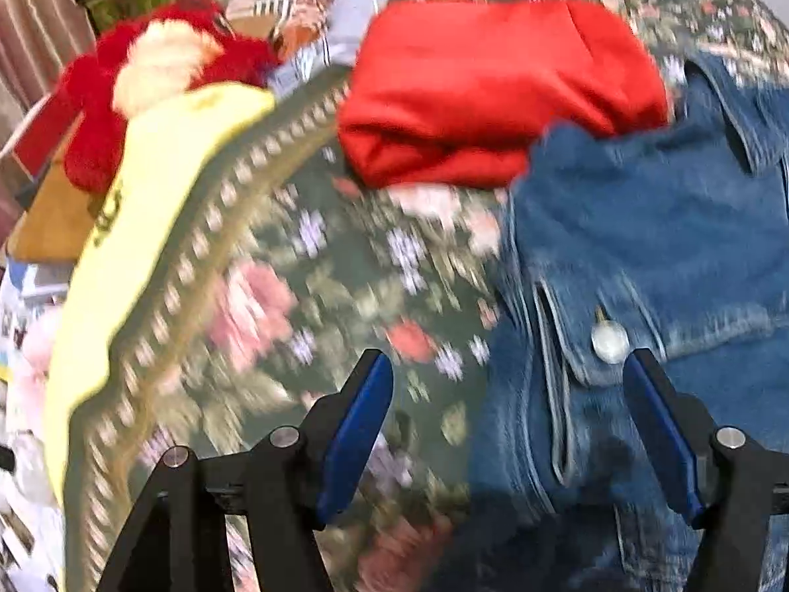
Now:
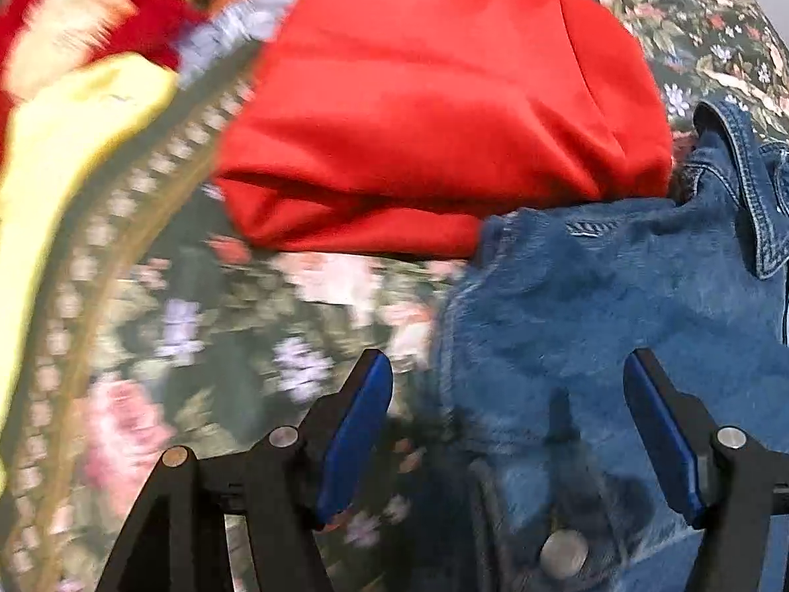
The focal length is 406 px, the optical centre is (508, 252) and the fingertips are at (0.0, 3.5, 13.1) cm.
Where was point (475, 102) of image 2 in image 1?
[515, 76]
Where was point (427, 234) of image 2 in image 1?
[491, 167]
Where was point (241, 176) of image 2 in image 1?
[357, 128]
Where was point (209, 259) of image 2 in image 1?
[330, 190]
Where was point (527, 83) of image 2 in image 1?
[551, 62]
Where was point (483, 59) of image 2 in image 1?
[515, 53]
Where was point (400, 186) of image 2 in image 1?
[469, 132]
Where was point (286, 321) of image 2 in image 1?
[392, 225]
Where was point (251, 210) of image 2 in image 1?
[365, 150]
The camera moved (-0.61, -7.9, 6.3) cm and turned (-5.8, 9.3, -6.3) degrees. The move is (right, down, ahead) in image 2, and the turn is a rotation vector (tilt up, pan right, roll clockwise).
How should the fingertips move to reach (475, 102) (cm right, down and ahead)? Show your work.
Match in image 1: (515, 76)
Lens distortion: too large to triangulate
Estimated depth ≈ 18.4 cm
Right of the camera ≈ -1.5 cm
Down from the camera ≈ -7.2 cm
Offset = (right, down, depth) - fingertips = (-1.5, -7.2, 18.4) - (0.0, 3.5, 13.1) = (-1.5, -10.7, 5.3) cm
Would closing now pinch that exact spot? no
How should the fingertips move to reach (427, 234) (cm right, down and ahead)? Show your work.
Match in image 1: (491, 167)
Lens distortion: small
With the camera's turn undone = (491, 167) rotated by (5.8, -9.3, 6.3) degrees = (435, 116)
Disparity in y = 116 - 234 = -118 px
Pixels from centre = 116 - 252 = -136 px
Depth = (focal length × move down - pixels from centre × move ahead) / disparity = (406 × (-7.9) - (-136) × 6.3) / (-118) = (-3207.4 - (-856.8)) / (-118) = -2350.6 / (-118) = 19.9 cm
Right of the camera = (x - centre x) × depth / focal length = (427 - 508) × 19.9 / 406 = -4.0 cm
Down from the camera = (y - centre y) × depth / focal length = (234 - 252) × 19.9 / 406 = -0.9 cm
Offset = (right, down, depth) - fingertips = (-4.0, -0.9, 19.9) - (0.0, 3.5, 13.1) = (-4.0, -4.4, 6.8) cm
Would closing now pinch that exact spot? no
